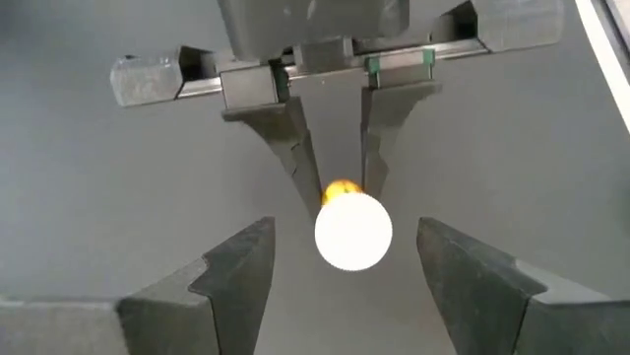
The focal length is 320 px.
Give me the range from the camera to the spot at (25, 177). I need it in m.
About 0.262 meters

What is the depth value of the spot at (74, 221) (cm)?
About 25.0 centimeters

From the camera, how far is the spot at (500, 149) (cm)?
About 24.8 centimeters

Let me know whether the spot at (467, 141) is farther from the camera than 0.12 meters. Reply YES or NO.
YES

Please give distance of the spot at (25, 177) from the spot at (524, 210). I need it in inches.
About 15.7 inches

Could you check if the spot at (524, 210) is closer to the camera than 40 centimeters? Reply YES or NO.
YES

